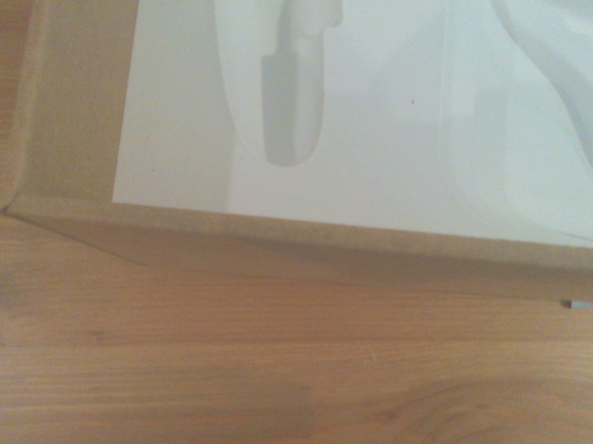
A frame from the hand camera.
Operator: Say the depth of the surface at [490, 413].
Robot: About 23.9 cm.
Operator: In this picture, how far from the camera is the surface at [312, 414]?
Robot: 23.9 cm, roughly.
Operator: Next, the distance between the surface at [38, 310] and the surface at [257, 283].
Robot: Somewhere around 9.5 cm.
Operator: From where this photo was taken, how far away is the surface at [62, 348]?
Robot: Approximately 24.3 cm.
Operator: I need the actual distance from the surface at [490, 413] to the surface at [505, 349], not the on-screen one.
Robot: Looks like 2.8 cm.
Operator: The surface at [257, 283] — depth?
Robot: 24.7 cm, roughly.
Operator: What is the direct line distance between the surface at [312, 414] and the surface at [62, 348]?
Robot: Estimated: 11.1 cm.
